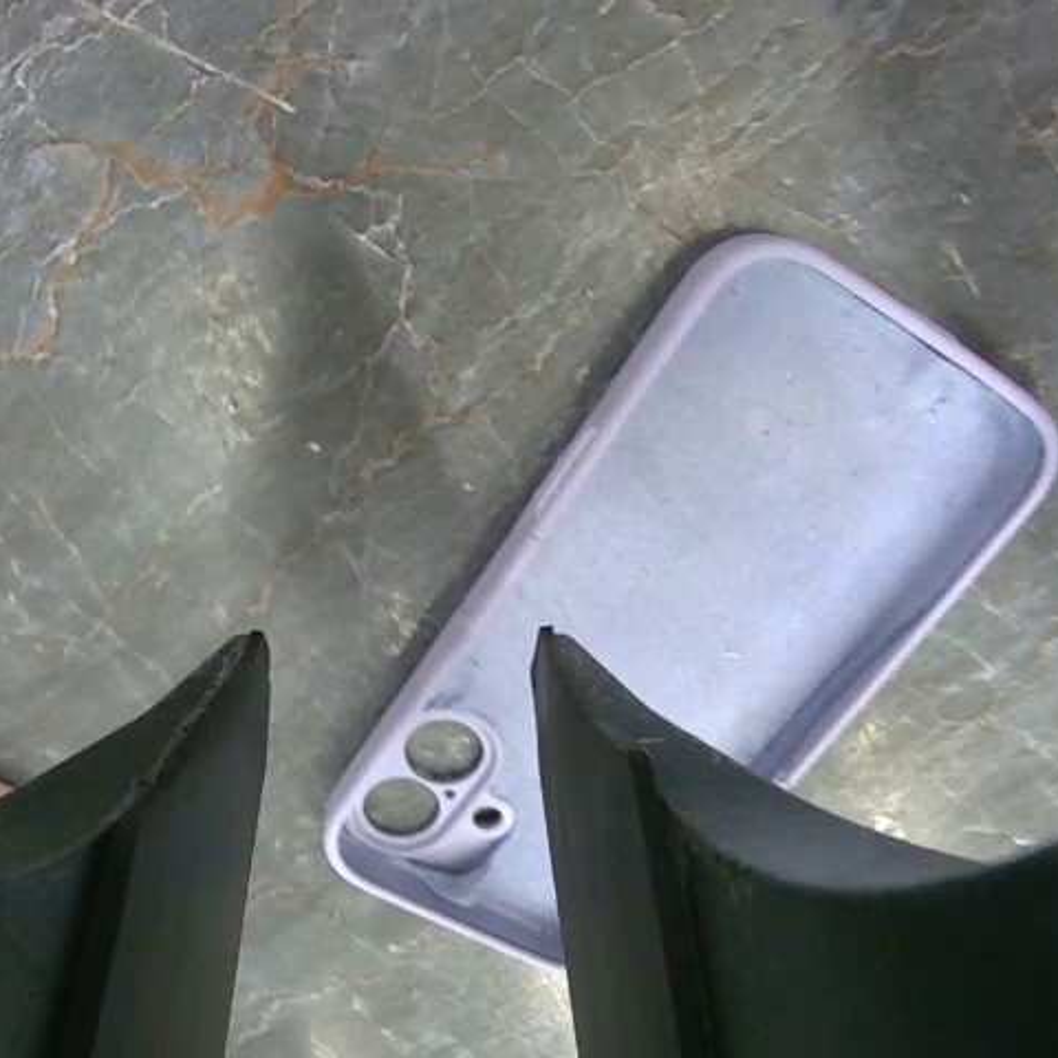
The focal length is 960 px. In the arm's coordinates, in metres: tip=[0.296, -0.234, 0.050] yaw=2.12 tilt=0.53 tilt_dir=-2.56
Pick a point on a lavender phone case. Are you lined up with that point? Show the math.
Lavender phone case: pixel (805, 468)
Spot straight below the gripper: (408, 559)
Error right in the image ≈ 0.074 m
Error up in the image ≈ 0.018 m
Image right, in the arm's axes = (cos(yaw), sin(yaw)) = (cos(2.12), sin(2.12)) = (-0.522, 0.853)
Image up, in the arm's axes = (-sin(yaw), cos(yaw)) = (-0.853, -0.522)
Move = error right × image right + error up × image up = 0.074 × (-0.522, 0.853) + 0.018 × (-0.853, -0.522) = (-0.054, 0.054) m
New position = tip + move = (0.296, -0.234) + (-0.054, 0.054) = (0.242, -0.180) m
Length of the move = √((-0.054)² + 0.054²) = 0.076 m
Lined up (within 0.02 m)? 0.076 ≥ 0.02, so no
